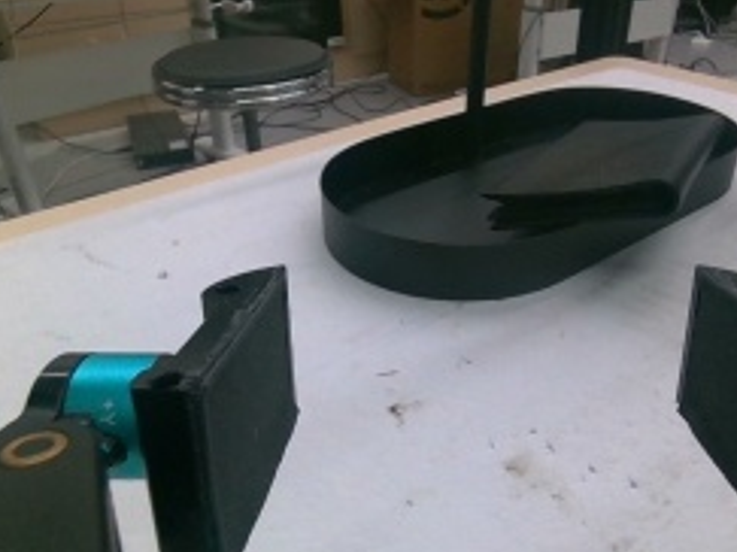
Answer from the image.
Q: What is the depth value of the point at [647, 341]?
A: 27.4 centimeters
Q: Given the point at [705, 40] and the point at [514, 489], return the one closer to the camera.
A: the point at [514, 489]
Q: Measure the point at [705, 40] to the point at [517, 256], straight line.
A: 356.6 centimeters
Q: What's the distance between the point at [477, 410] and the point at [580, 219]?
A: 11.4 centimeters
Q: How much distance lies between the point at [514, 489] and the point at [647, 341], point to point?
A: 10.5 centimeters
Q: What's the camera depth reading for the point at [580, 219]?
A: 30.4 centimeters
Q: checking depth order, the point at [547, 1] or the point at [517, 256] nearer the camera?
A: the point at [517, 256]
